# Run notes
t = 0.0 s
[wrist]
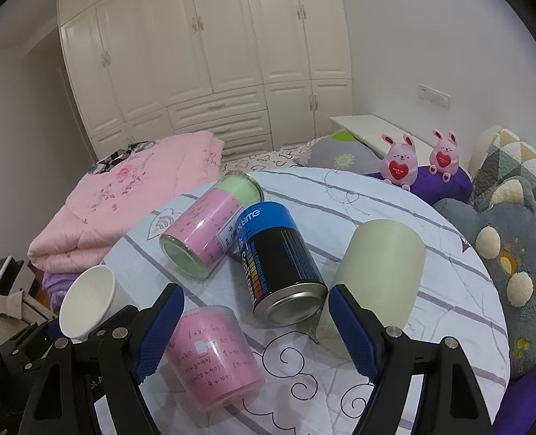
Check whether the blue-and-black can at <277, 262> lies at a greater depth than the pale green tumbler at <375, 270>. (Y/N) Y
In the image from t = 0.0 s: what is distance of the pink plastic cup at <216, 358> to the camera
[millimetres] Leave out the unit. 121
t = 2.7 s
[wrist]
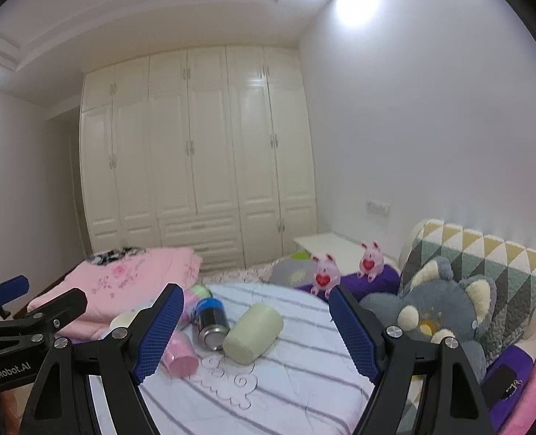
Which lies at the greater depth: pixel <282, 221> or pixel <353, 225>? pixel <282, 221>
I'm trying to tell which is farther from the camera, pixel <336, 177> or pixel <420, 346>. pixel <336, 177>
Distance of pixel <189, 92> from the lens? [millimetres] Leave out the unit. 1830
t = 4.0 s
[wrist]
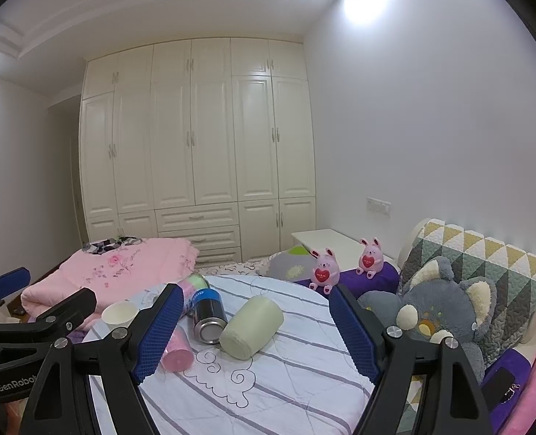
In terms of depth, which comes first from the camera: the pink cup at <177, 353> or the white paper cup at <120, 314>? pink cup
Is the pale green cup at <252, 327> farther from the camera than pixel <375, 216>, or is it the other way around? pixel <375, 216>
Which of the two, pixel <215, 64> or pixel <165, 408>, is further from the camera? pixel <215, 64>
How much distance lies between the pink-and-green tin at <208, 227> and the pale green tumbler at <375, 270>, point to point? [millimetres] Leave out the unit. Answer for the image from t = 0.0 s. 161
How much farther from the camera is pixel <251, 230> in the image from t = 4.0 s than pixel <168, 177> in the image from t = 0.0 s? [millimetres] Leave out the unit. 1297
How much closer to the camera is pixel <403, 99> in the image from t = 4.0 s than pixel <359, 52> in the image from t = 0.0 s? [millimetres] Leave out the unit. 359
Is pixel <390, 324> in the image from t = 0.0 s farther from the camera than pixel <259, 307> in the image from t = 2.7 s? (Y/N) N
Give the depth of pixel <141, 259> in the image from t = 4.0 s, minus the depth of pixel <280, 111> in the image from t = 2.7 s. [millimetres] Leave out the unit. -925
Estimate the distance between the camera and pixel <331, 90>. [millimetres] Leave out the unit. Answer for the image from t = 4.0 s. 1676
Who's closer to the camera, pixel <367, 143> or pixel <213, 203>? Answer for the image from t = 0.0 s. pixel <213, 203>
